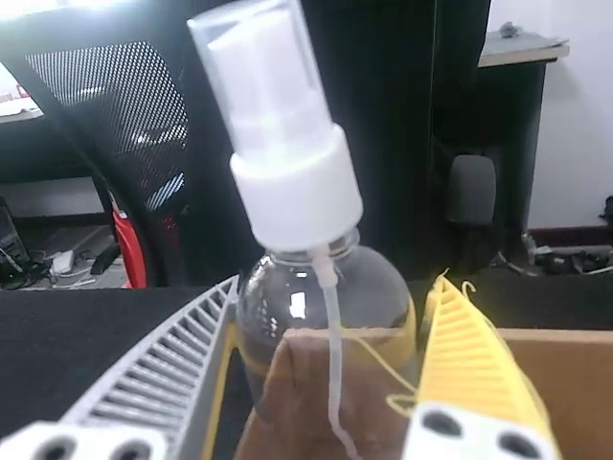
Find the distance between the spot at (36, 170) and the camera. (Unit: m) About 1.828 meters.
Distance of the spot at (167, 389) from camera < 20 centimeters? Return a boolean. True
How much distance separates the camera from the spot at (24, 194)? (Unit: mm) It's about 2088 millimeters away.
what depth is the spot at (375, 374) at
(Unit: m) Somewhere near 0.107 meters.
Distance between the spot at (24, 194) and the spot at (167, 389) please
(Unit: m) They're about 2.369 meters apart.
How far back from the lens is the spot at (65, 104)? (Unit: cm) It's 51.6 centimeters away.
